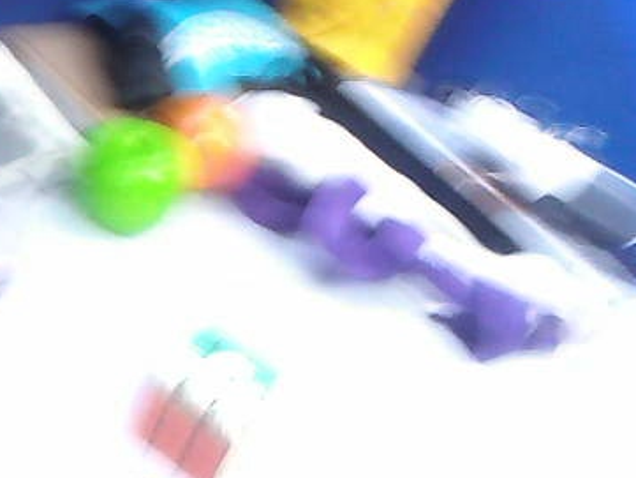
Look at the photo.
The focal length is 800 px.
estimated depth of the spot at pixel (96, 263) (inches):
21.0
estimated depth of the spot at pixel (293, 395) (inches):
20.2
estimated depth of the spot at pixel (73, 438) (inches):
16.8
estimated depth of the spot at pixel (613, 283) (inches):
28.2
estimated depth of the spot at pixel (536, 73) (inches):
32.6
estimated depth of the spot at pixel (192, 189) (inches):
24.3
